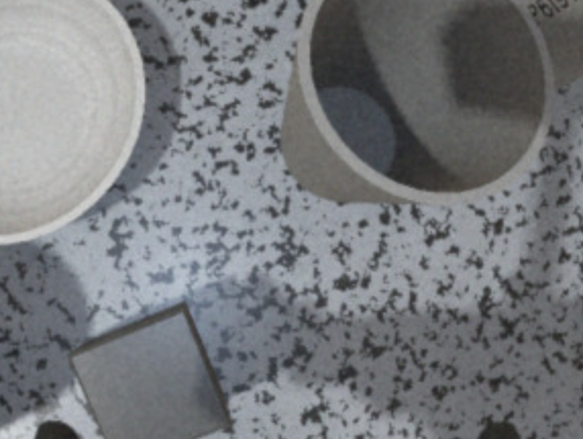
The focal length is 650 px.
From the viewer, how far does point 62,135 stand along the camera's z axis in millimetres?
244

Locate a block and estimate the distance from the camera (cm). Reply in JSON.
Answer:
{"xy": [151, 386], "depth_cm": 20.5}

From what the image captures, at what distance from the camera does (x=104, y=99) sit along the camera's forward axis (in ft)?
0.794

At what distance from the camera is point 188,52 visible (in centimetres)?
25.9

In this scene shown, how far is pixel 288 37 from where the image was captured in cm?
26.6

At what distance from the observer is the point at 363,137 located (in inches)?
10.36

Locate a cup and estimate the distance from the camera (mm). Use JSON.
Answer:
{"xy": [414, 82], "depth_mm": 234}

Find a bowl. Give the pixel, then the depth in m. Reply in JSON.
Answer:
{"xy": [7, 105], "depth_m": 0.241}
